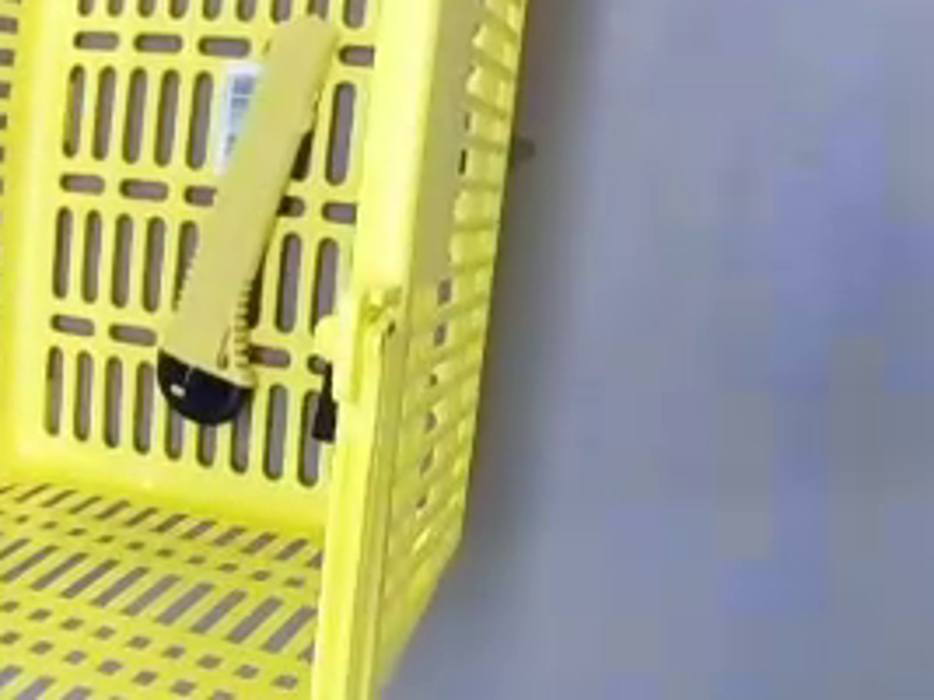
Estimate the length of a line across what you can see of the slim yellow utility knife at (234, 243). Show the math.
Physical size ≈ 14.4 cm
Endpoints: (190, 418), (292, 21)
Size in the image = √((292 − 190)² + (418 − 21)²) = 410 px
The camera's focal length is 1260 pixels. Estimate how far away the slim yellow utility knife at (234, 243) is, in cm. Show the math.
Depth = focal length × physical size / size in the image = 1260 × 14.4 / 410 = 44.3 cm
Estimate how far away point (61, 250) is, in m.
0.461
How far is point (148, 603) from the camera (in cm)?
39.0
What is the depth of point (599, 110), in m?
0.400
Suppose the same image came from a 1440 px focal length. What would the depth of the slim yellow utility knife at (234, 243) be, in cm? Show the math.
Depth = focal length × physical size / size in the image = 1440 × 14.4 / 410 = 50.6 cm
